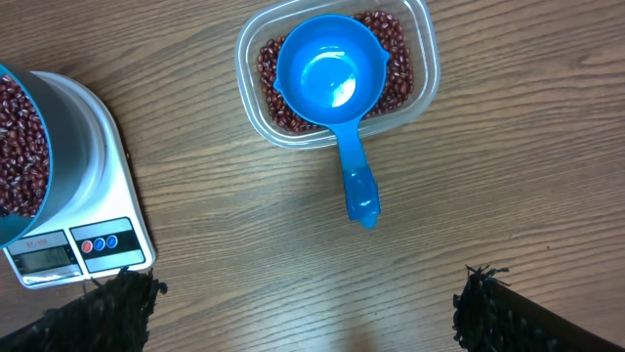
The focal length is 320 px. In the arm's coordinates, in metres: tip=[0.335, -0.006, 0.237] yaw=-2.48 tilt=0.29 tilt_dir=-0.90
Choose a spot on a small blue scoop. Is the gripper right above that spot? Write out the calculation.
Small blue scoop: at (333, 58)
Spot straight below the gripper: (311, 175)
Gap right in the image ≈ 0.019 m
Gap up in the image ≈ 0.114 m
Image right, in the arm's axes = (cos(yaw), sin(yaw)) = (cos(-2.48), sin(-2.48)) = (-0.789, -0.614)
Image up, in the arm's axes = (-sin(yaw), cos(yaw)) = (0.614, -0.789)
Move = gap right · image right + gap up · image up = 0.019 · (-0.789, -0.614) + 0.114 · (0.614, -0.789) = (0.055, -0.102) m
Target = tip + move = (0.335, -0.006) + (0.055, -0.102) = (0.390, -0.108) m
Length of the move = √(0.055² + (-0.102)²) = 0.116 m
Lined up (within 0.02 m)? 0.116 ≥ 0.02, so no
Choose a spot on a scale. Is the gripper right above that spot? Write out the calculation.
Scale: at (92, 241)
Spot straight below the gripper: (311, 175)
Gap right in the image ≈ -0.234 m
Gap up in the image ≈ -0.069 m
Image right, in the arm's axes = (cos(yaw), sin(yaw)) = (cos(-2.48), sin(-2.48)) = (-0.789, -0.614)
Image up, in the arm's axes = (-sin(yaw), cos(yaw)) = (0.614, -0.789)
Move = gap right · image right + gap up · image up = -0.234 · (-0.789, -0.614) + (-0.069) · (0.614, -0.789) = (0.142, 0.198) m
Target = tip + move = (0.335, -0.006) + (0.142, 0.198) = (0.477, 0.192) m
Length of the move = √(0.142² + 0.198²) = 0.244 m
Lined up (within 0.02 m)? 0.244 ≥ 0.02, so no
